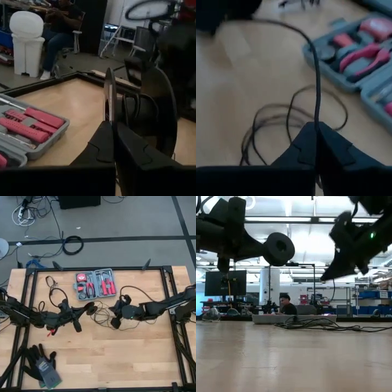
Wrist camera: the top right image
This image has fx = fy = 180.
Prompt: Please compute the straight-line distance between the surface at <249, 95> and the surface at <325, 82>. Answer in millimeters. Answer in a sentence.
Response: The real-world distance between the surface at <249, 95> and the surface at <325, 82> is approximately 120 mm.

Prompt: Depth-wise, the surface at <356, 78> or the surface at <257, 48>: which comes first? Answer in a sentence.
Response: Between the surface at <257, 48> and the surface at <356, 78>, the nearer to the camera turns out to be the surface at <356, 78>.

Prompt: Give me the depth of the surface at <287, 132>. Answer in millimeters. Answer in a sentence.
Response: The distance between the lens and the surface at <287, 132> is 229 mm.

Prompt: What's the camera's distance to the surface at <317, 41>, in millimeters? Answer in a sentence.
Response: Measured from the camera, the surface at <317, 41> is 315 mm away.

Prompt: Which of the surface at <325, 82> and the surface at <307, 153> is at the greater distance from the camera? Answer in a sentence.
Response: Of the surface at <325, 82> and the surface at <307, 153>, the more distant from the viewpoint is the surface at <325, 82>.

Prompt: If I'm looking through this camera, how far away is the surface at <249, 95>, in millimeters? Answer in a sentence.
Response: The surface at <249, 95> appears at a camera distance of 269 mm.

